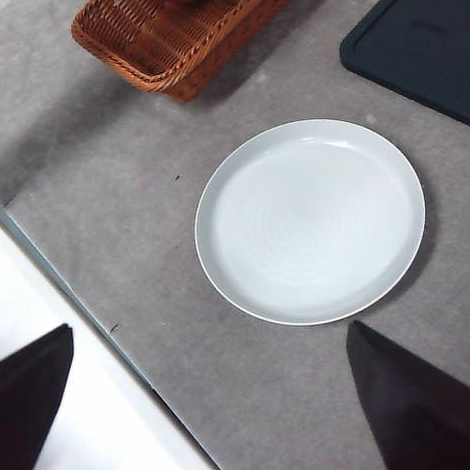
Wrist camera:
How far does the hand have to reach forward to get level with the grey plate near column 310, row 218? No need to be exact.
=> 25 cm
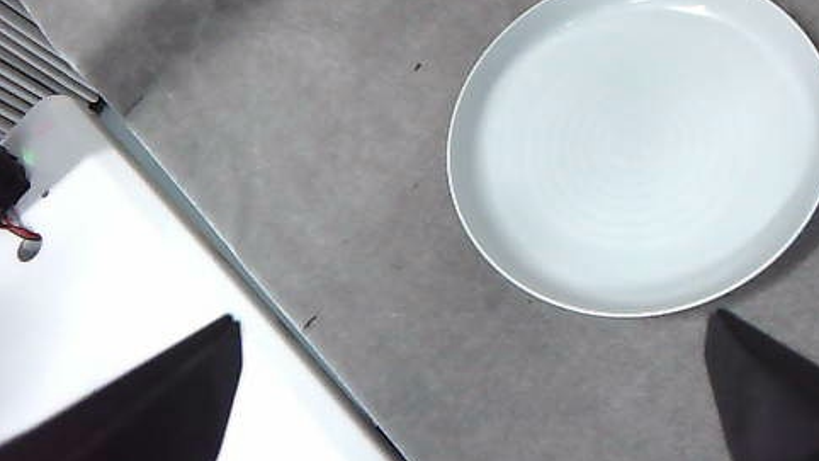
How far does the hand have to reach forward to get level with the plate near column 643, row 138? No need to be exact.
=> 25 cm
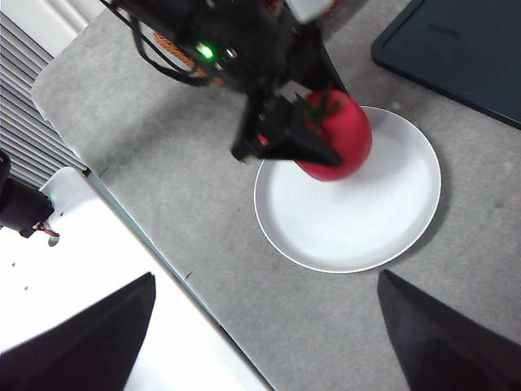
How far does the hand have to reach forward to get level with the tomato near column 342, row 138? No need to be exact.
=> 21 cm
